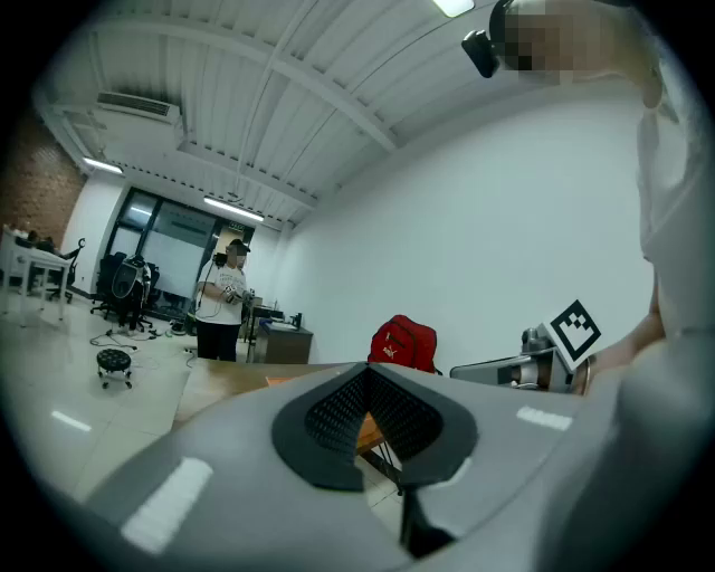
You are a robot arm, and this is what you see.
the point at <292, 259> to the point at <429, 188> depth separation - 1825 mm
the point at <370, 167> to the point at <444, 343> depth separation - 1004 mm
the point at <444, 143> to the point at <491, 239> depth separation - 340 mm
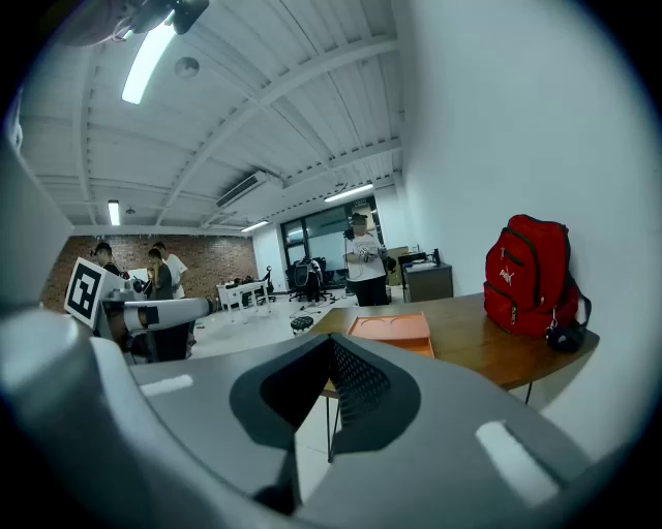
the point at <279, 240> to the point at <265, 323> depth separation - 2226 mm
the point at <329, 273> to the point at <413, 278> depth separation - 3341 mm
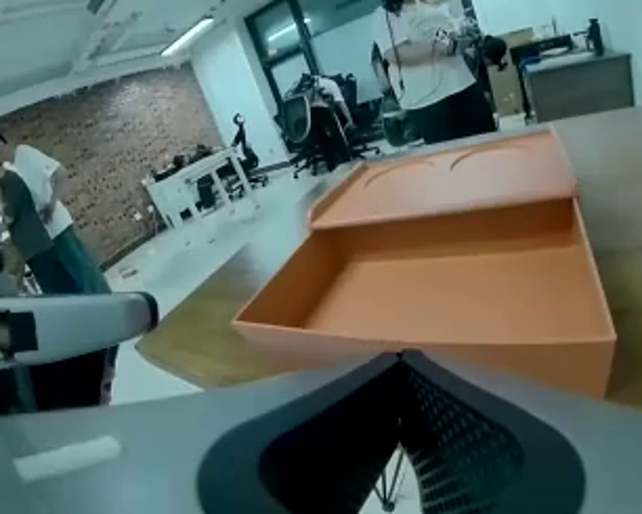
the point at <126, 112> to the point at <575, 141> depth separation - 4185 mm
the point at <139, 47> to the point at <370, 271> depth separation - 3747 mm
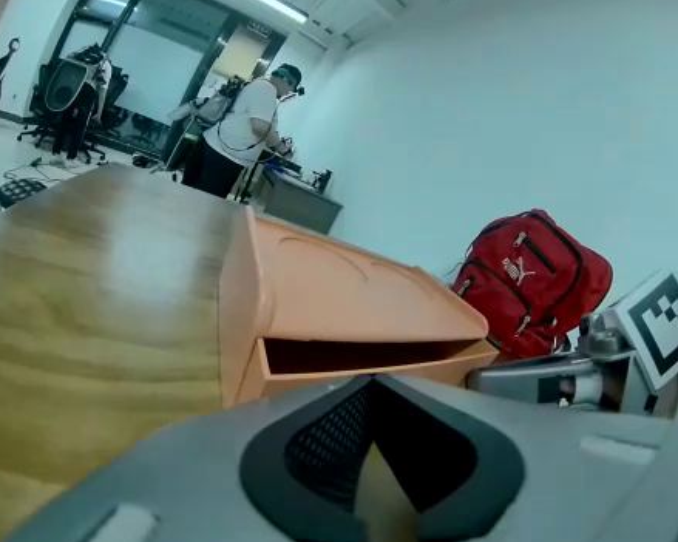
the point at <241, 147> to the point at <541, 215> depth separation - 941 mm
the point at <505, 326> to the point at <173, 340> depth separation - 247 mm
